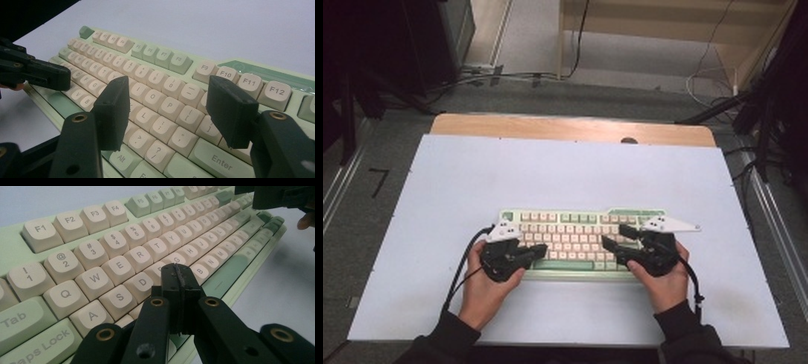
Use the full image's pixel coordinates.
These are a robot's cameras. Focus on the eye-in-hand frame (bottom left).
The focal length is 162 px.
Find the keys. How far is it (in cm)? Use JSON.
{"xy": [143, 284], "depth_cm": 10.9}
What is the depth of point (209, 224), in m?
0.176
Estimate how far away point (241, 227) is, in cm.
20.5
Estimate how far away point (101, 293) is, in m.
0.100
